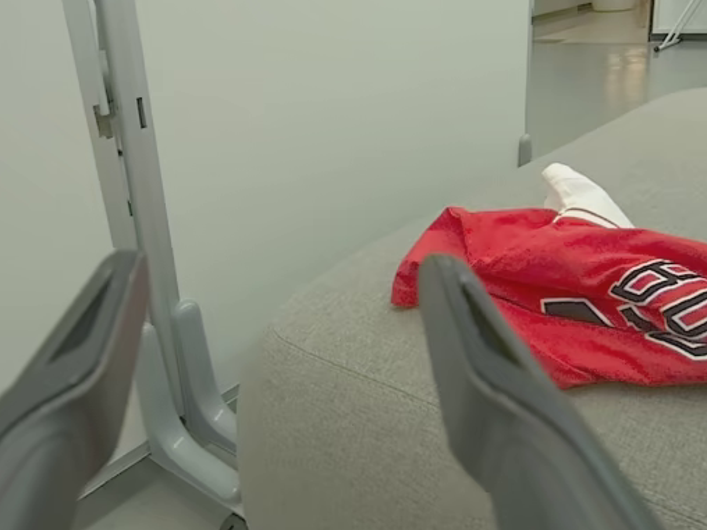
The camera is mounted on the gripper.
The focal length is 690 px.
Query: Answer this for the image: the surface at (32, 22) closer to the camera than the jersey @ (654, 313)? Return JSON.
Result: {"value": false}
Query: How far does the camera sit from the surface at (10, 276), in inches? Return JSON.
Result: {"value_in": 25}
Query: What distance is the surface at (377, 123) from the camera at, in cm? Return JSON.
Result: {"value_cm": 104}
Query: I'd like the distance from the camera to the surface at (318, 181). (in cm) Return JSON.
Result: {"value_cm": 96}
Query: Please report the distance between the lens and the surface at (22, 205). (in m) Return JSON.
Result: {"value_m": 0.63}
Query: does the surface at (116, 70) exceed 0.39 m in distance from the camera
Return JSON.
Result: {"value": true}
